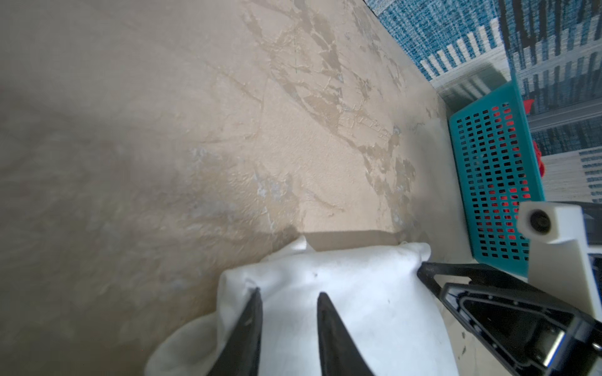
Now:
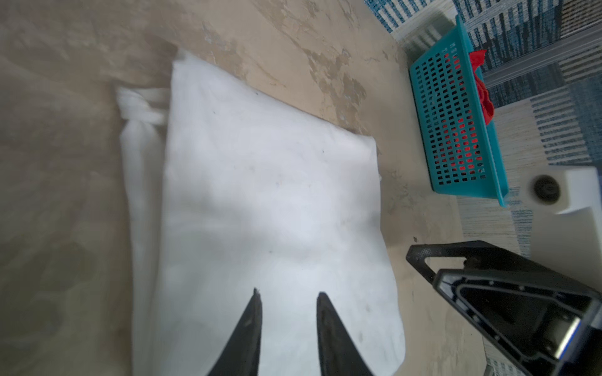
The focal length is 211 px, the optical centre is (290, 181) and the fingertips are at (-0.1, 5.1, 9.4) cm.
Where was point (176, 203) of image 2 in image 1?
out of view
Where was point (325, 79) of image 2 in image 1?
[380, 175]
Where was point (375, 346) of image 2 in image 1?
out of view
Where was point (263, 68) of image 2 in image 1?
[321, 198]
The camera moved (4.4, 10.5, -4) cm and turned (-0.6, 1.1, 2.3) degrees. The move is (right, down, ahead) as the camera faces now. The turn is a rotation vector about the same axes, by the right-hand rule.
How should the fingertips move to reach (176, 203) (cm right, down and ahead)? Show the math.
In image 1: out of view, so can't triangulate
Depth ≈ 11.1 cm
Right of the camera = (x − centre x) × depth ÷ focal length = (176 − 290) × 11.1 ÷ 211 = -6.0 cm
Down from the camera = (y − centre y) × depth ÷ focal length = (203 − 181) × 11.1 ÷ 211 = 1.2 cm
From the fingertips = (right, down, depth) − fingertips = (-6.0, 1.2, 11.1) − (-0.1, 5.1, 9.4) = (-5.9, -3.9, 1.7) cm
Would the fingertips close on that exact spot? no
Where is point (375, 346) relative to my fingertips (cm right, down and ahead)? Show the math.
In image 1: out of view, so can't triangulate
Depth ≈ 18.2 cm
Right of the camera ≈ 7.4 cm
Down from the camera ≈ 13.3 cm
From the fingertips = (right, down, depth) − fingertips = (7.4, 13.3, 18.2) − (-0.1, 5.1, 9.4) = (7.5, 8.2, 8.8) cm
Would the fingertips close on that exact spot? no
